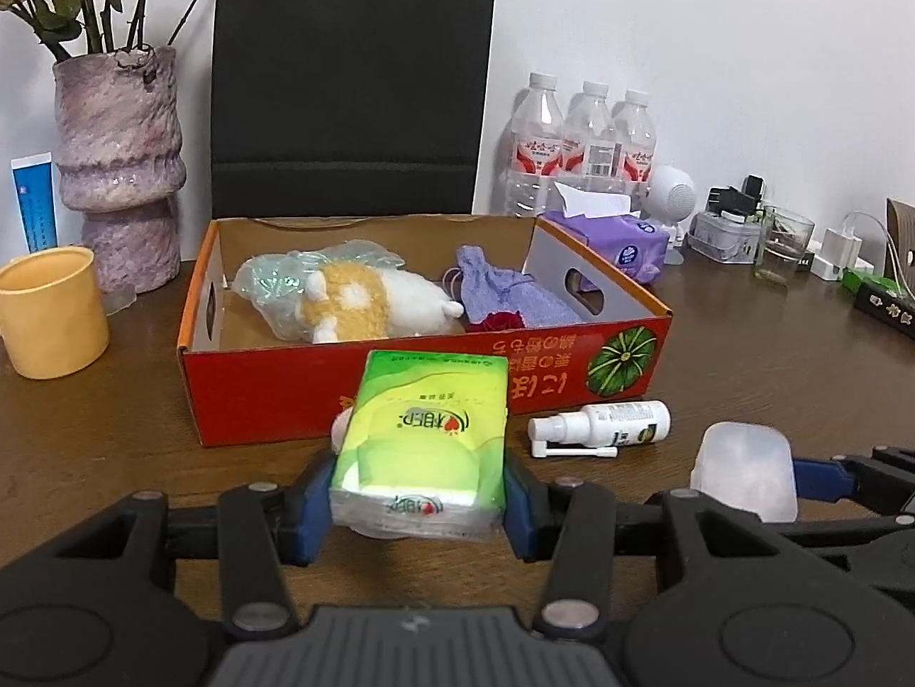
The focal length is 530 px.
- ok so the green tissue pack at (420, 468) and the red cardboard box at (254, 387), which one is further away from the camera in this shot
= red cardboard box
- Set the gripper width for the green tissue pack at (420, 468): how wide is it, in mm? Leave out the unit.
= 45
